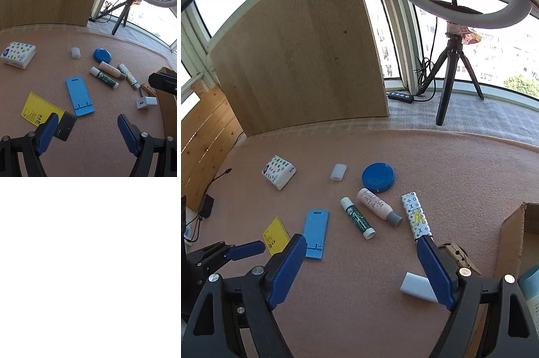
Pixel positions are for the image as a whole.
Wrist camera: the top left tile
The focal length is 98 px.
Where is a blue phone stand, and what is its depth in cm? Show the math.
Position in the image: (79, 96)
Opposite edges: (74, 77), (86, 114)
Apparent size = √((86 - 74)² + (114 - 77)²) = 39 px
True size ≈ 7.7 cm
Depth = focal length · true size / apparent size = 98 · 7.7 / 39 = 19.3 cm
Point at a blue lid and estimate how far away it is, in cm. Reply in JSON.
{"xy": [102, 55], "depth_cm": 24.3}
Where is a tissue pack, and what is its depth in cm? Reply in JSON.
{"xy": [18, 54], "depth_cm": 15.6}
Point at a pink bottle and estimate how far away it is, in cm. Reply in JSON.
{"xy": [111, 70], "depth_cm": 22.4}
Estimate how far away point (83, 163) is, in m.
0.135
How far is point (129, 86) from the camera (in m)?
0.243
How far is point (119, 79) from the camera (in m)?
0.240
